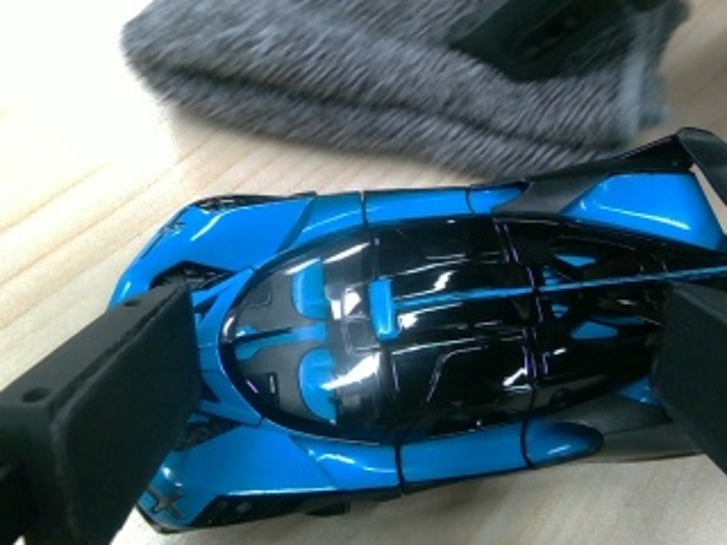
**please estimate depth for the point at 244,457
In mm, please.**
93 millimeters

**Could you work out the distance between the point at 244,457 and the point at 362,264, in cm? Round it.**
4 centimeters

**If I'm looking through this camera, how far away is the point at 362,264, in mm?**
101 millimeters

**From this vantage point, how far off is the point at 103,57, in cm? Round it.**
16 centimeters

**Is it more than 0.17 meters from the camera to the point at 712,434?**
No

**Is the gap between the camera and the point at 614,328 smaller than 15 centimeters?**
Yes

